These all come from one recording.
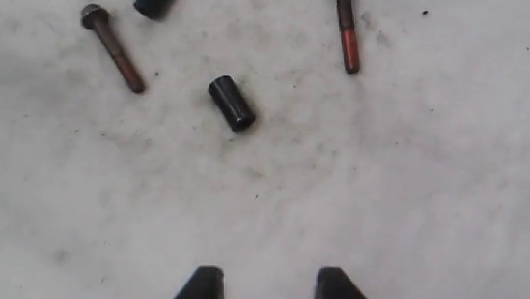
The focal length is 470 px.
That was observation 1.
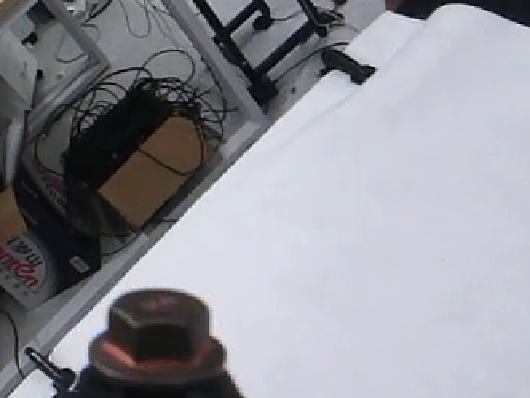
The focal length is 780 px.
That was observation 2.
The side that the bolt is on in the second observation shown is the left.
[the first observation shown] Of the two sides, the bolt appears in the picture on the right.
